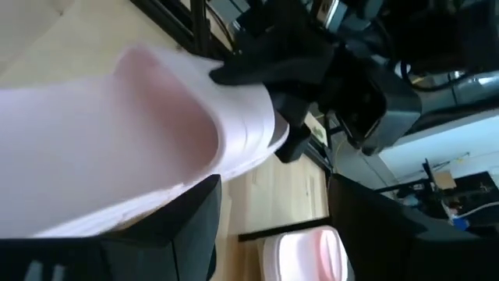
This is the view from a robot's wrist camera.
<question>how much further does the gripper need to advance to be level with the pink slide @ (120, 168)
Tell me briefly.</question>
<answer>Close to 0.028 metres.</answer>
<question>Does reaching the pink slide @ (120, 168) mean moving the hand left or right? Tell me briefly.</question>
<answer>Confirmed: left.</answer>
